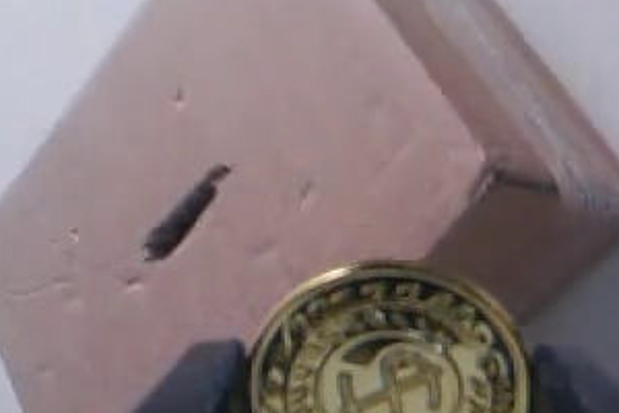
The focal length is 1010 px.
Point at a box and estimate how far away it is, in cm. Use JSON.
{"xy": [316, 50], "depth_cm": 28.8}
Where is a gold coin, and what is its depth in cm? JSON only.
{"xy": [388, 378], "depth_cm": 12.3}
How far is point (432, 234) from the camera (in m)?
0.259
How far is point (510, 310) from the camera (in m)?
0.336
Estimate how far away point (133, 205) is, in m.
0.330
